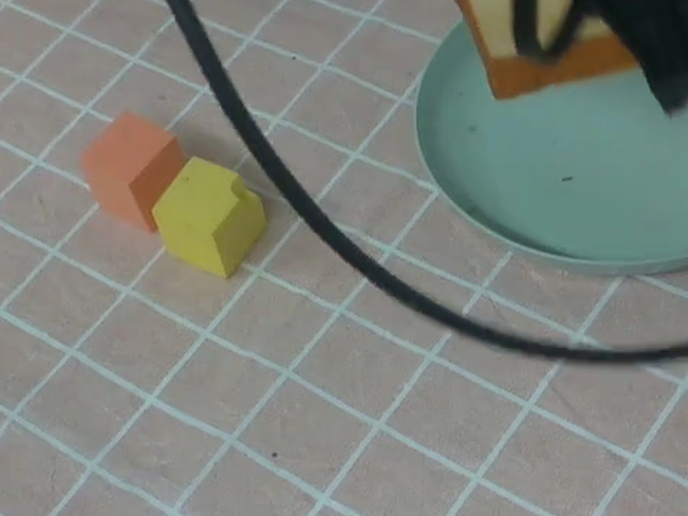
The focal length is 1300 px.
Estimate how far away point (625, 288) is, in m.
0.564
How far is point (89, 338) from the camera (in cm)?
60.6
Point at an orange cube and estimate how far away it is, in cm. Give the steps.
Pixel: (131, 157)
Edge pixels: (110, 212), (150, 121)
Apparent size = √((150 - 110)² + (212 - 121)²) = 99 px
Real size ≈ 4.9 cm
Depth = focal length · real size / apparent size = 1300 · 4.9 / 99 = 64.3 cm
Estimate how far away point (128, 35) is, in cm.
71.6
